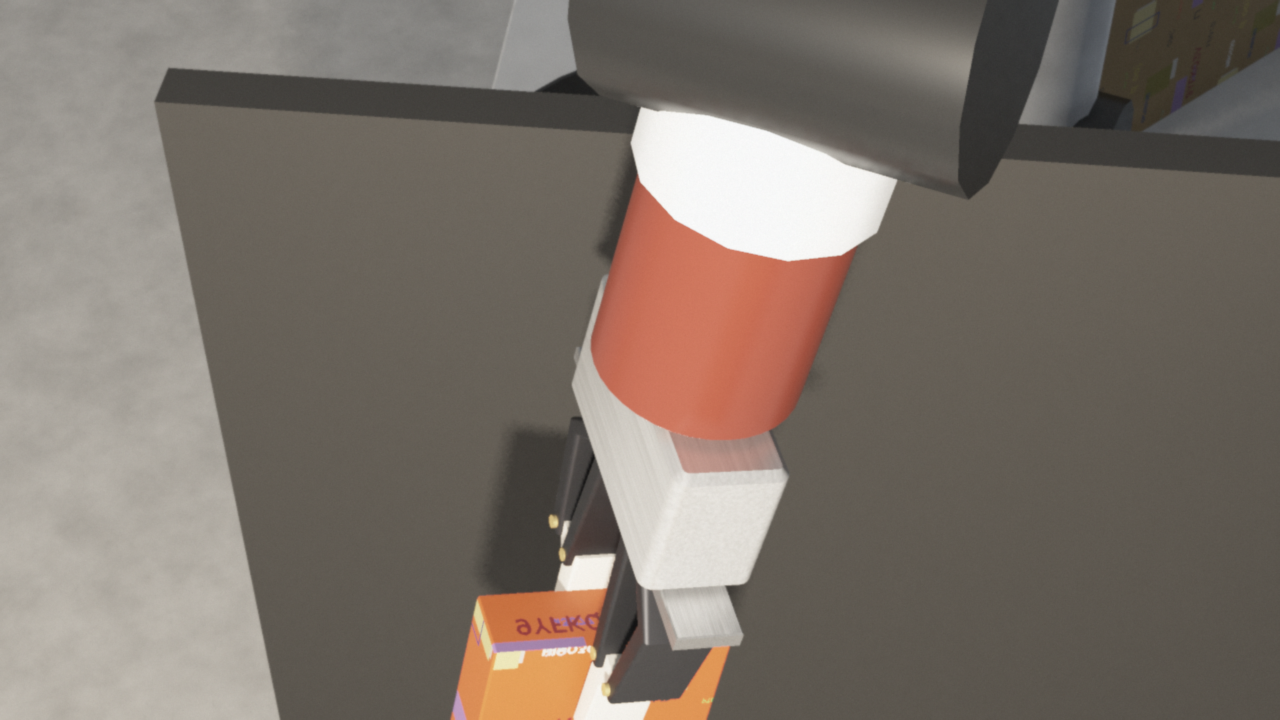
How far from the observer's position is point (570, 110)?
0.820 metres

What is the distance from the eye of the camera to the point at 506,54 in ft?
5.085

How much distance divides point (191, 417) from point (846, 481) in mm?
1364

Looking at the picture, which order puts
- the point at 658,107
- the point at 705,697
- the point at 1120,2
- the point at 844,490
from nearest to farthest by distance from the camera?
1. the point at 658,107
2. the point at 705,697
3. the point at 844,490
4. the point at 1120,2

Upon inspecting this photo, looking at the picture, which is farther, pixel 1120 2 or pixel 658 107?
pixel 1120 2

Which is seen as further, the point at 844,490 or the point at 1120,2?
the point at 1120,2

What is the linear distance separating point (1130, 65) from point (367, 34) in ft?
4.421

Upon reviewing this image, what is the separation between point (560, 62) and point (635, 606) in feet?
2.808

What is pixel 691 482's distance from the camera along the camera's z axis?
0.663 metres

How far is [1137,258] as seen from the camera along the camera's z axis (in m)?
0.825

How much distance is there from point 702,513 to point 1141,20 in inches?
32.57

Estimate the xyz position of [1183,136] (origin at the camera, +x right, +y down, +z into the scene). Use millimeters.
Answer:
(192, -79, 807)

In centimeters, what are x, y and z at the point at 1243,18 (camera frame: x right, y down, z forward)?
(39.4, -22.3, 149.0)

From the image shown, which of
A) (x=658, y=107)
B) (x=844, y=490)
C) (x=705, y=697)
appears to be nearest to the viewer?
(x=658, y=107)

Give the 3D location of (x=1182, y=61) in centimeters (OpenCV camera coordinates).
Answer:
(34.9, -19.2, 146.9)

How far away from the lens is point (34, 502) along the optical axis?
6.944ft

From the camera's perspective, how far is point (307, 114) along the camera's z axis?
82.1 cm

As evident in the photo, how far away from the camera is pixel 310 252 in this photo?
87.0cm

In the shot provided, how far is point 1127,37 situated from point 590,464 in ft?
2.437

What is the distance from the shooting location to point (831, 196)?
0.605m

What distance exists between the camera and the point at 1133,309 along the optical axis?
84.3 cm

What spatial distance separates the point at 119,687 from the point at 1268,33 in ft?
3.594
